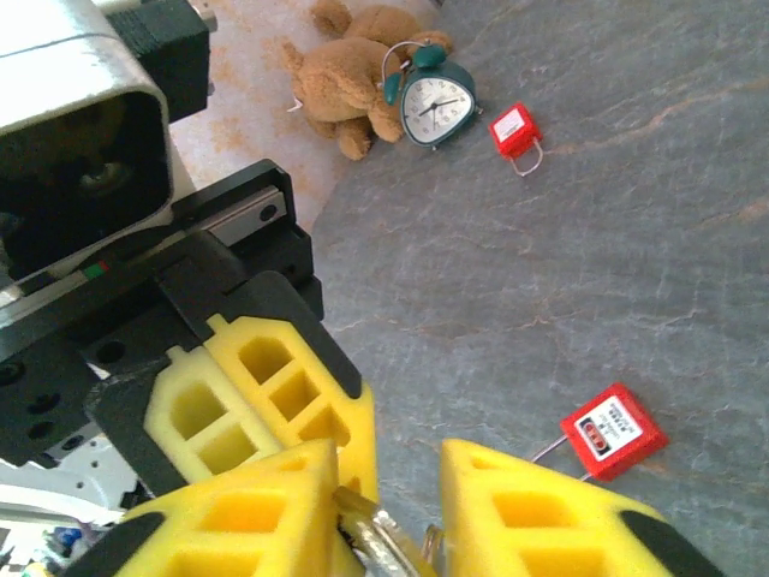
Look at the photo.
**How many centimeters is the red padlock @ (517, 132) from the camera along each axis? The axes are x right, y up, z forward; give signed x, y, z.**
(12.0, 14.3, 44.0)

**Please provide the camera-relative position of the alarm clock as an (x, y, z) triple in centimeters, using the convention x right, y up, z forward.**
(5.1, 21.2, 50.8)

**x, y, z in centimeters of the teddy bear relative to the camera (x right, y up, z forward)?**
(-6.4, 26.0, 58.6)

